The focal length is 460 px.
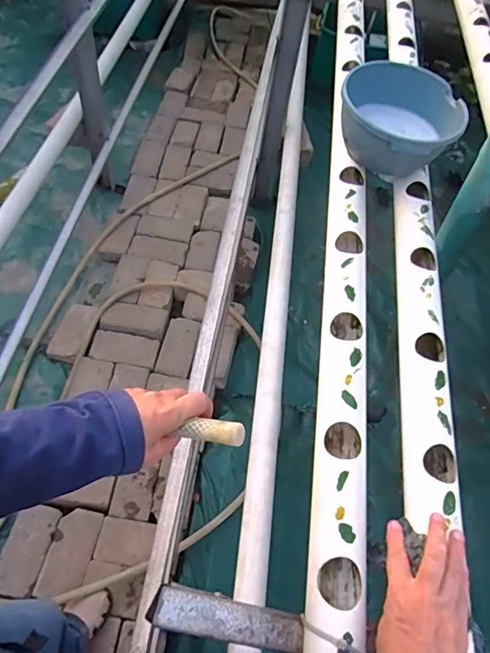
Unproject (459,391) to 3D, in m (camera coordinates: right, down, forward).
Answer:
(0.827, 0.249, 1.772)

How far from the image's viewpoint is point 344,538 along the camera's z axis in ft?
1.55

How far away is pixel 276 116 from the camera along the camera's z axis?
1750 mm

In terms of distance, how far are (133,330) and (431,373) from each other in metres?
1.19

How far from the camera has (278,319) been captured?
1.22 m

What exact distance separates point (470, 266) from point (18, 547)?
197.4cm

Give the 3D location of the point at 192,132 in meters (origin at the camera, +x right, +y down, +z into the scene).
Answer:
(-0.252, -0.938, 2.224)

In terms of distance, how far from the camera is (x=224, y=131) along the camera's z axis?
2.30m

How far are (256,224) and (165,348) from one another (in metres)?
0.72

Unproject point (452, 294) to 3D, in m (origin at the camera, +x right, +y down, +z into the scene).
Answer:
(0.893, -0.137, 1.977)

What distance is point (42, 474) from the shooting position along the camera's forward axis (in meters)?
0.37

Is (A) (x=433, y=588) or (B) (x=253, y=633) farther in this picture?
(B) (x=253, y=633)

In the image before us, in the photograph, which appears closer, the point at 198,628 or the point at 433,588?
the point at 433,588

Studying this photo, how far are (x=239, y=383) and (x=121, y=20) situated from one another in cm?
183.9

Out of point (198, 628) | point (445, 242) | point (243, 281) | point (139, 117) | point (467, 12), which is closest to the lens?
point (198, 628)

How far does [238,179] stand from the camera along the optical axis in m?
1.11

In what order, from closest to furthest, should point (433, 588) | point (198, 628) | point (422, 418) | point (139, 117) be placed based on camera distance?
point (433, 588)
point (198, 628)
point (422, 418)
point (139, 117)

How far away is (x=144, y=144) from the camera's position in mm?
2146

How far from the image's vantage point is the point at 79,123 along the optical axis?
1780 mm

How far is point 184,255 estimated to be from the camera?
1.82 metres

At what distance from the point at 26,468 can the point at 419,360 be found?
472 mm

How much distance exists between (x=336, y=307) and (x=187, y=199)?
4.940 feet

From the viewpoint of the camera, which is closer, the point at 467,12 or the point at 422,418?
the point at 422,418
